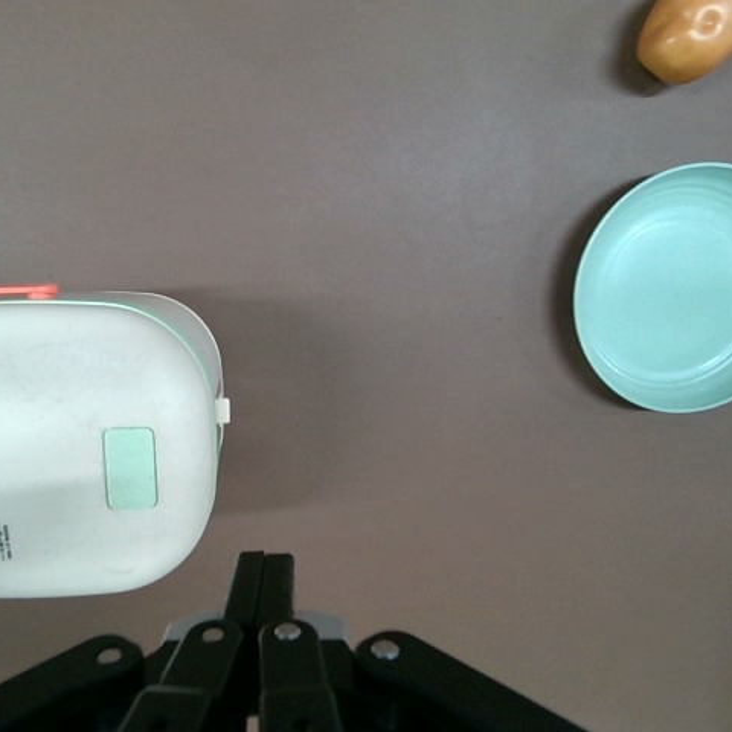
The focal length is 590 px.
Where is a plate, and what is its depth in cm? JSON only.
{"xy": [690, 287], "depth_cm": 48.1}
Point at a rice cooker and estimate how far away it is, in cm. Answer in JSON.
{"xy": [32, 443], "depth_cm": 29.1}
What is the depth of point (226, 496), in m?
0.500
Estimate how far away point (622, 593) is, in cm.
54.0
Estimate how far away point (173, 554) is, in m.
0.316
